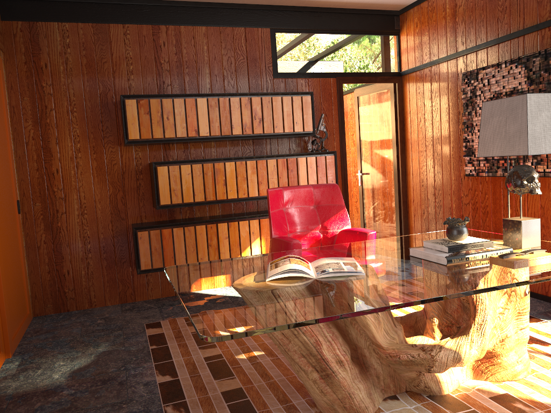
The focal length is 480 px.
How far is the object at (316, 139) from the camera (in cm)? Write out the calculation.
Opposite edges: (321, 113), (319, 151)
Real size ≈ 35.3 cm
Apparent size = sqrt((321 - 319)^2 + (151 - 113)^2) = 38 px
Distance from the camera = focal length * real size / apparent size = 480 * 35.3 / 38 = 445.9 cm
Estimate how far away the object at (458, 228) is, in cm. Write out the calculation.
Opposite edges: (444, 221), (469, 221)
Real size ≈ 12.0 cm
Apparent size = 469 - 444 = 25 px
Distance from the camera = focal length * real size / apparent size = 480 * 12.0 / 25 = 230.4 cm
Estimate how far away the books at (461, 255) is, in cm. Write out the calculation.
Opposite edges: (409, 255), (512, 251)
Real size ≈ 49.0 cm
Apparent size = sqrt((512 - 409)^2 + (255 - 251)^2) = 103 px
Distance from the camera = focal length * real size / apparent size = 480 * 49.0 / 103 = 228.3 cm
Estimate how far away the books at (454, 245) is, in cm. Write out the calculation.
Opposite edges: (424, 247), (491, 241)
Real size ≈ 32.0 cm
Apparent size = sqrt((491 - 424)^2 + (247 - 241)^2) = 67 px
Distance from the camera = focal length * real size / apparent size = 480 * 32.0 / 67 = 229.3 cm
